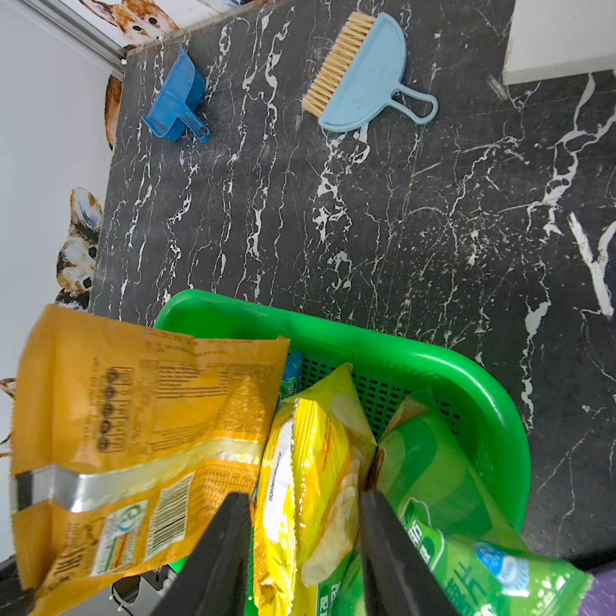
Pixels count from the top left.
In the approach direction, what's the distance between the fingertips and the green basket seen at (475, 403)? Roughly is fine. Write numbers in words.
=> one hundred eighteen millimetres
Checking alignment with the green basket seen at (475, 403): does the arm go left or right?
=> right
